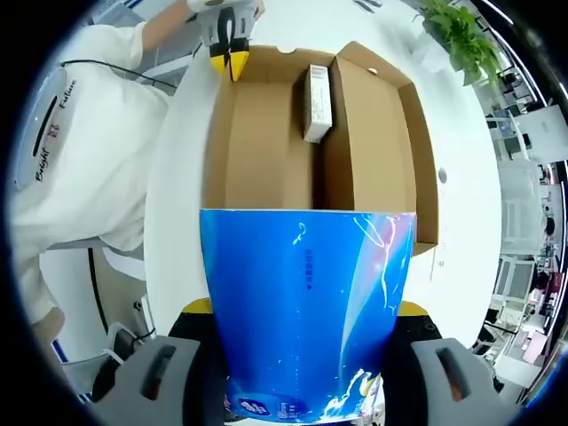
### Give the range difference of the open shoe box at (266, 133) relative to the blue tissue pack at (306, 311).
205 mm

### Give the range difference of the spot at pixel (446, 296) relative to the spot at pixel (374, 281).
291 mm

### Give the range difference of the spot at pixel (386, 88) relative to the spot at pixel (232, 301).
183 mm

